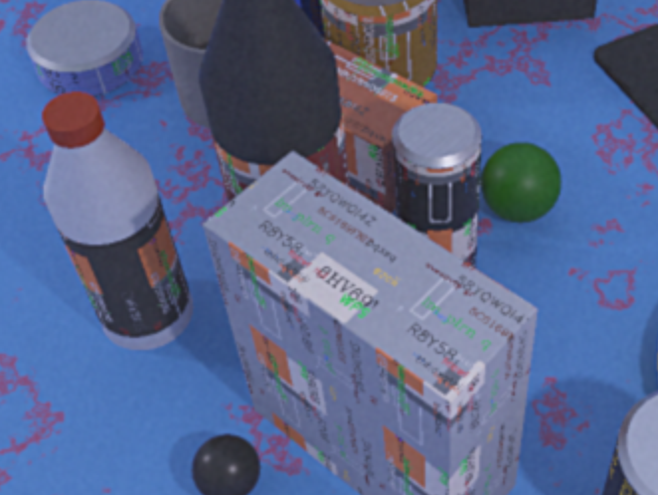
The ball @ (521, 181) — depth in m? Answer in a sentence.
That's 0.698 m.
As seen in the photo, which lies farther from the camera: the point at (434, 50) or the point at (54, 104)? Answer in a sentence.
I'd go with the point at (434, 50).
Distance of the point at (330, 340) from the lens in m? Tell me briefly.
About 0.500 m.
The point at (255, 388) farther than the point at (625, 482) by in m? Tell me briefly.
Around 0.128 m, I think.
Seen from the camera, which is farther off, the point at (402, 193) or the point at (503, 16)? Answer in a sentence.
The point at (503, 16) is more distant.
